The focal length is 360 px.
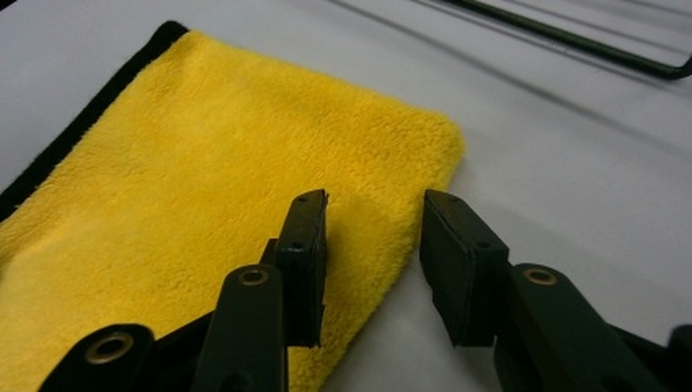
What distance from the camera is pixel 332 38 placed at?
17.5cm

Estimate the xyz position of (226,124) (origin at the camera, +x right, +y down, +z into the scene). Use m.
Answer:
(-0.049, -0.029, 0.146)

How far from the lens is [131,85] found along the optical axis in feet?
0.536

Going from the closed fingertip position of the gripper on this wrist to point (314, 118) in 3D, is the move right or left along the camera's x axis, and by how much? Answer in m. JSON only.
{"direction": "left", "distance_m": 0.021}

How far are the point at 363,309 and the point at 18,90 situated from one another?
266 millimetres

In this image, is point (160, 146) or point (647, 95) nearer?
point (647, 95)

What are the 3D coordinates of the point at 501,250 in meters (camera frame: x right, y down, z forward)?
(0.030, 0.010, 0.067)

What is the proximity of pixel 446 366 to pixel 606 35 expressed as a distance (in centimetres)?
13.7

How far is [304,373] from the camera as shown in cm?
8.4

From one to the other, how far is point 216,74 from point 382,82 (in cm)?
7.4

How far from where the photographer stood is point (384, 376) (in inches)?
3.91

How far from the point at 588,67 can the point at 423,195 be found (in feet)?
0.297

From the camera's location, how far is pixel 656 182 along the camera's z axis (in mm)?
106

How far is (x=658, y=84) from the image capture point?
0.121 m

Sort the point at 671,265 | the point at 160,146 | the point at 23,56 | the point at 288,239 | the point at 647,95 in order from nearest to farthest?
the point at 288,239 → the point at 671,265 → the point at 647,95 → the point at 160,146 → the point at 23,56

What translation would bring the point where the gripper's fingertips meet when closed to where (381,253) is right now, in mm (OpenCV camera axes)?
(1, 9, -19)

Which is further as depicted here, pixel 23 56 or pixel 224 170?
pixel 23 56

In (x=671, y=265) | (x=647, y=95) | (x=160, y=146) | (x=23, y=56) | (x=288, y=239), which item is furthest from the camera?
(x=23, y=56)

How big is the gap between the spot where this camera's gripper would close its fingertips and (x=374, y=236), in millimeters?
18

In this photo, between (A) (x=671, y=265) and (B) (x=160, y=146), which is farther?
(B) (x=160, y=146)

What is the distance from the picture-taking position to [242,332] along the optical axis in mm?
53

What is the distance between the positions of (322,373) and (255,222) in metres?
0.044

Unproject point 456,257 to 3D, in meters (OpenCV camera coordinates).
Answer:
(0.023, 0.013, 0.073)

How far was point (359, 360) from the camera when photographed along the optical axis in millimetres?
102

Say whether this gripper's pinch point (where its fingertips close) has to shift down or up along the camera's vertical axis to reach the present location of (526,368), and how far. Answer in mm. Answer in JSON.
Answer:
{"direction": "down", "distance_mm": 23}

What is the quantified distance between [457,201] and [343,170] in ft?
0.142

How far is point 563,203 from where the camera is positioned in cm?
11.0
